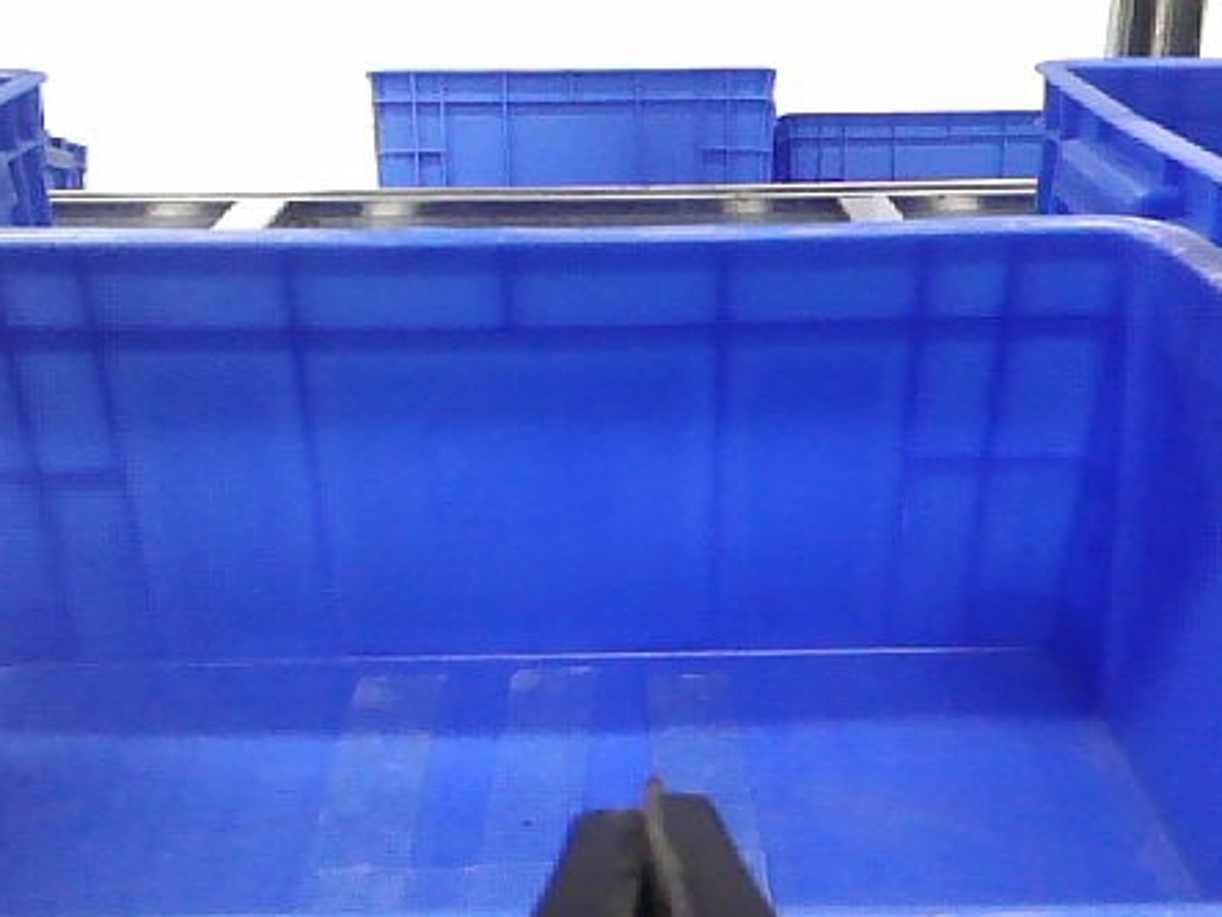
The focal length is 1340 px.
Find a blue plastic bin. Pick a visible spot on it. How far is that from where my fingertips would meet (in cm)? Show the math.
Where the fingertips would meet: at (645, 906), depth ≈ 11.7 cm
Blue plastic bin: at (452, 128), depth ≈ 125.4 cm
Forward = object depth - fingertip depth = 125.4 - 11.7 = 113.7 cm
Right of the fingertips ≈ -17.2 cm
Down from the fingertips ≈ -41.3 cm
Distance = √(forward² + right² + down²) = √(113.7² + (-17.2)² + (-41.3)²) = 122.2 cm
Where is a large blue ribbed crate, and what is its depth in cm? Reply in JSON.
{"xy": [221, 593], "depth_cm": 46.8}
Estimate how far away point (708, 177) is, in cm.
126.9
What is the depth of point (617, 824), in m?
0.108
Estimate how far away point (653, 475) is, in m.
0.449
